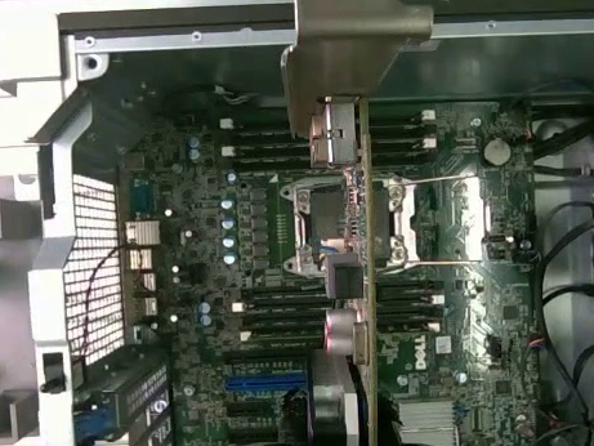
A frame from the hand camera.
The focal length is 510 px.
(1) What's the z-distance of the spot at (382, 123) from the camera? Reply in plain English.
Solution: That's 0.384 meters.
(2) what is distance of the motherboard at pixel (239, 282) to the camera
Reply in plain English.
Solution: That's 0.387 meters.
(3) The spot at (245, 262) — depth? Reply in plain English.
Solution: Around 0.387 meters.
